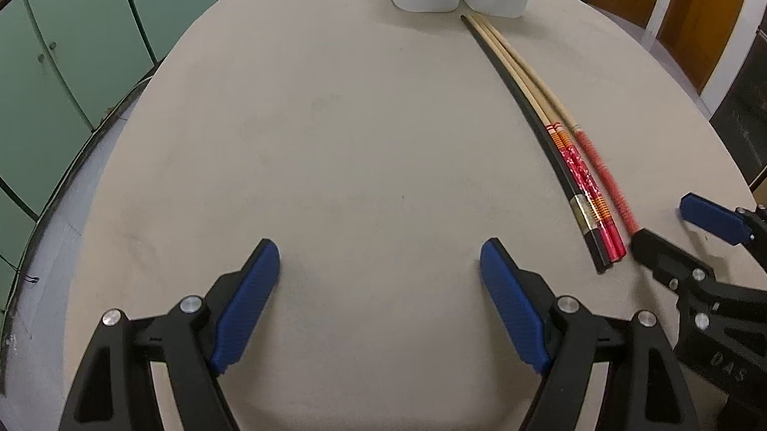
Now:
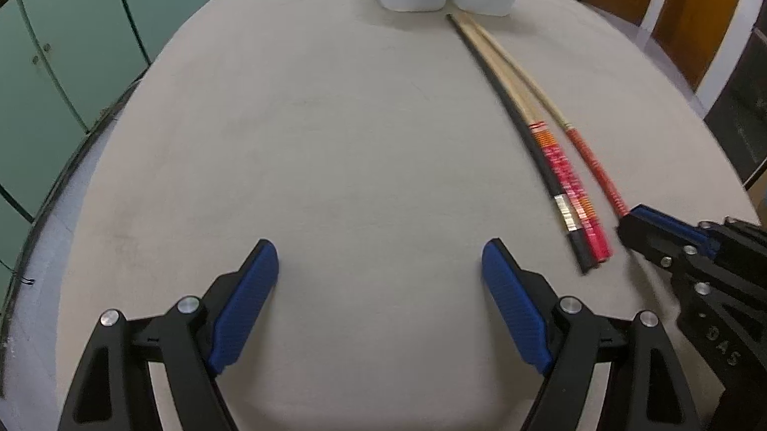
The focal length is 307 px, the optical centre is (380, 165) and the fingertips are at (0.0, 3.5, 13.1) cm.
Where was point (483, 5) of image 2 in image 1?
[496, 6]
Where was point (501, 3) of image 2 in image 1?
[514, 5]
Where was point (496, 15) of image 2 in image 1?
[509, 17]
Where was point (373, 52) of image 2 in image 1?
[390, 51]
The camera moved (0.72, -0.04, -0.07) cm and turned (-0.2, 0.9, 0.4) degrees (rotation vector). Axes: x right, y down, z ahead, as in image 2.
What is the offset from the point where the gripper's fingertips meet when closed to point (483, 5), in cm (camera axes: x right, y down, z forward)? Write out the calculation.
Same point in image 1: (496, 6)
Lens distortion: too large to triangulate
Depth ≈ 26.0 cm
Right of the camera ≈ 10.1 cm
Down from the camera ≈ -15.8 cm
Offset = (right, down, depth) − fingertips = (10.1, -15.8, 26.0) − (0.0, 3.5, 13.1) = (10.1, -19.3, 12.9) cm
Would the fingertips close on that exact spot? no
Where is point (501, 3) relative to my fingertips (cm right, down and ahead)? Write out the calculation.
Same point in image 1: (514, 5)
Lens distortion: too large to triangulate
Depth ≈ 25.8 cm
Right of the camera ≈ 12.1 cm
Down from the camera ≈ -16.2 cm
Offset = (right, down, depth) − fingertips = (12.1, -16.2, 25.8) − (0.0, 3.5, 13.1) = (12.1, -19.7, 12.7) cm
Would the fingertips close on that exact spot? no
